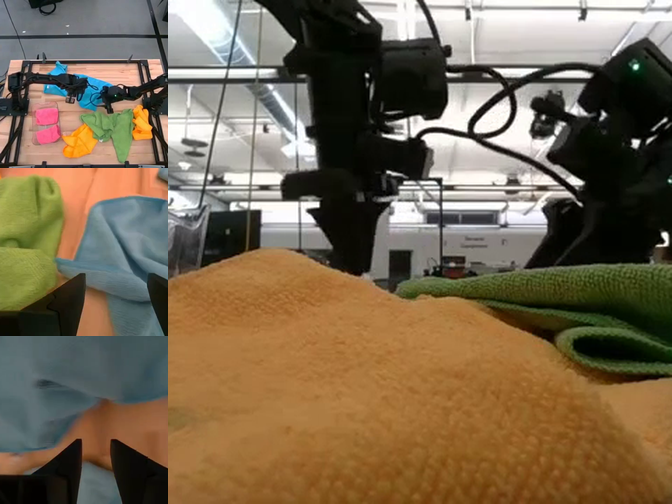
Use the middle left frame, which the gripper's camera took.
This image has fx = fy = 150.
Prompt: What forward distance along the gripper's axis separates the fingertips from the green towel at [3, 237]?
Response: 29 millimetres

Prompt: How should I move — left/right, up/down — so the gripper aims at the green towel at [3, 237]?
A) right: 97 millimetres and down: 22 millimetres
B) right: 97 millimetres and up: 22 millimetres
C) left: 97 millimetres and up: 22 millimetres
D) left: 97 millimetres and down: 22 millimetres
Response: C

